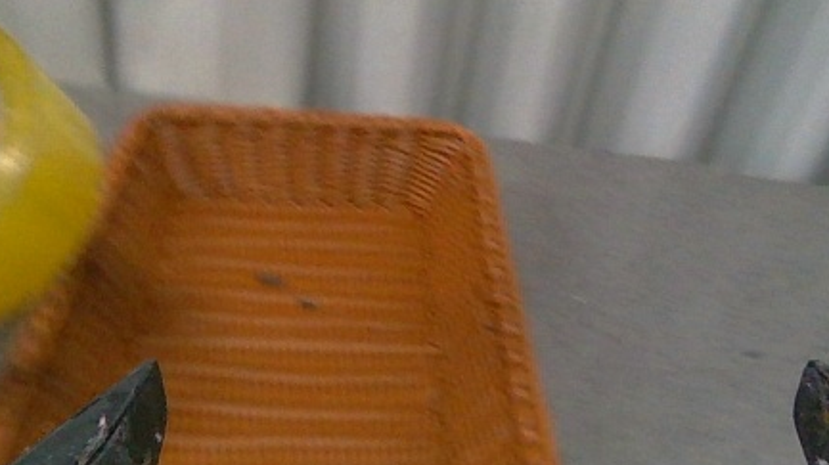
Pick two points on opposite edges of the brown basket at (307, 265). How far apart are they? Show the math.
Physical size ≈ 24.3 cm
Edge pixels: (12, 358), (534, 373)
Size in pixels = √((534 - 12)² + (373 - 358)²) = 522 px
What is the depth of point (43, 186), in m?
0.257
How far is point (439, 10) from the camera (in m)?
0.636
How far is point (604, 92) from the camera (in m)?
0.706
